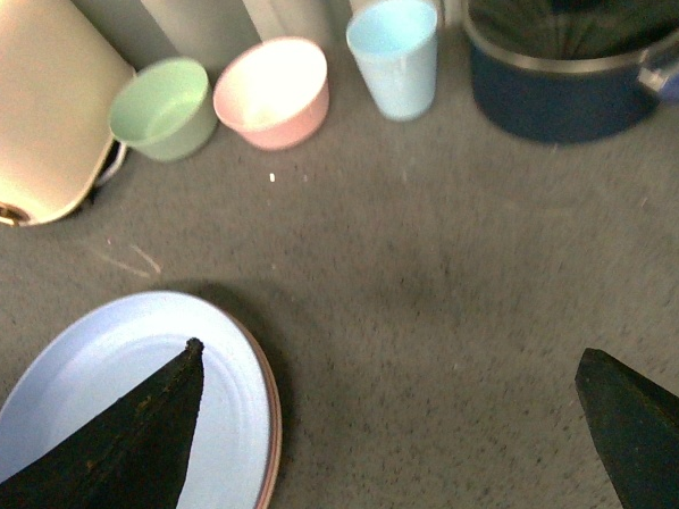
farther from viewpoint point 588,487 vs point 332,93 ... point 332,93
z offset the green bowl @ 160,108 from point 217,350 ... 179 millimeters
range the green bowl @ 160,108 to point 635,313 ... 495 millimeters
line length point 564,197 to point 623,188 ... 42 millimeters
depth reading for point 635,313 ... 287 millimeters
nearest to cam (point 83,102|point 623,188) ... point 623,188
3D distance between point 332,93 and point 217,350 ... 281 millimeters
depth to point 564,197 ... 341 millimeters
